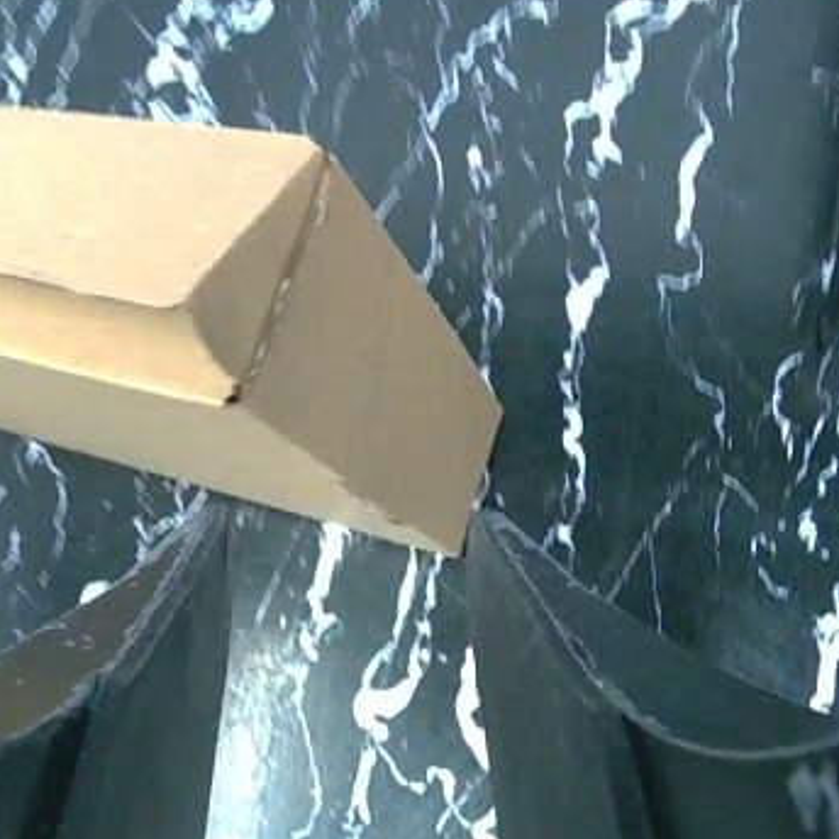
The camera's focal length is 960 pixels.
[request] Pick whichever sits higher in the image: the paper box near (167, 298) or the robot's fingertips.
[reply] In the image, the paper box near (167, 298) appears higher than the robot's fingertips.
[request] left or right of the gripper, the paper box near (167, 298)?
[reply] Looks like left.
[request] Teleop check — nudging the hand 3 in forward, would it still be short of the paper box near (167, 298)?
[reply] Nope
